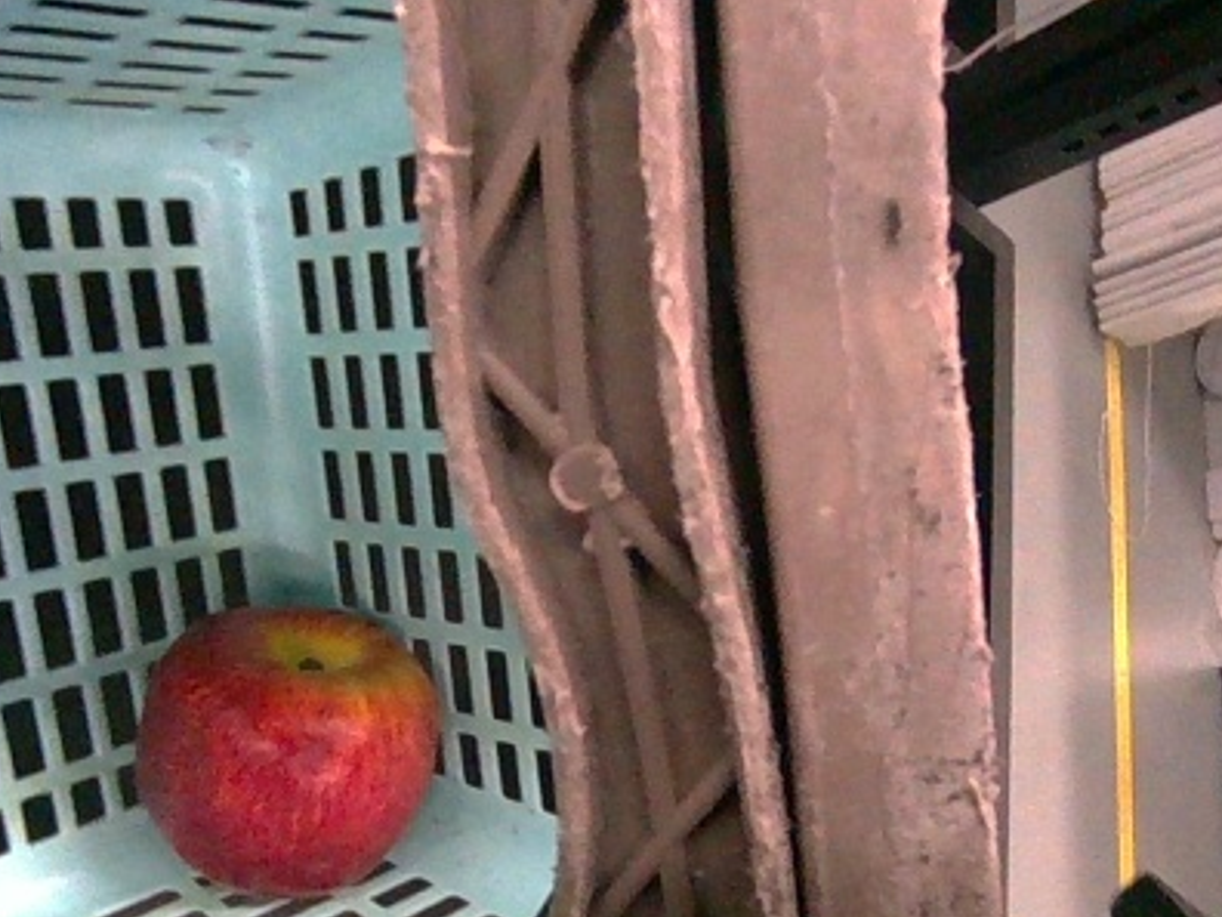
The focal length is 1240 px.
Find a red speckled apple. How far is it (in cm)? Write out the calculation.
Location: (288, 717)
Opposite edges: (140, 751), (433, 751)
Size in pixels = 433 - 140 = 293 px
Actual size ~ 7.2 cm
Distance = focal length * actual size / size in pixels = 1240 * 7.2 / 293 = 30.5 cm
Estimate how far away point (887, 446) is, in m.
0.069
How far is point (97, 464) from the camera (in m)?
0.325
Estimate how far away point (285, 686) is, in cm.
30.1
